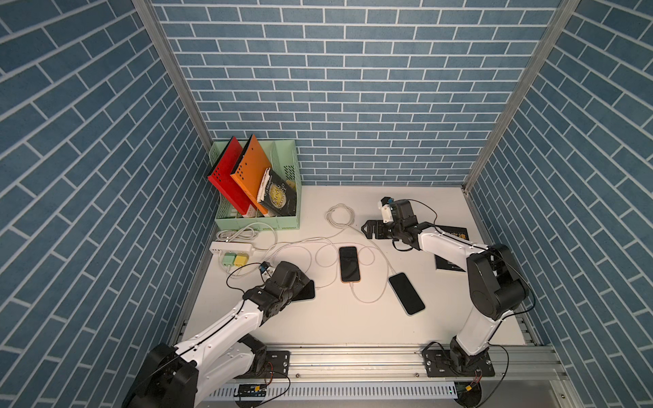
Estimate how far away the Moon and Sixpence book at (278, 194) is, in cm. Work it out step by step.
Endpoints: (276, 214), (279, 173)
Actual size ~ 16.7 cm
Size in pixels = sqrt((279 - 276)**2 + (214 - 173)**2) = 41 px
Focal length ~ 250 px
Distance = focal length * actual size / size in pixels = 250 * 16.7 / 41 = 101.8 cm
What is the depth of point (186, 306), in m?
0.91
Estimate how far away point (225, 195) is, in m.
0.91
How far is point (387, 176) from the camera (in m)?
1.23
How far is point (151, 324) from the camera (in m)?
0.75
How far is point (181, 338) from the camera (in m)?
0.81
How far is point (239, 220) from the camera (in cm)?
101.5
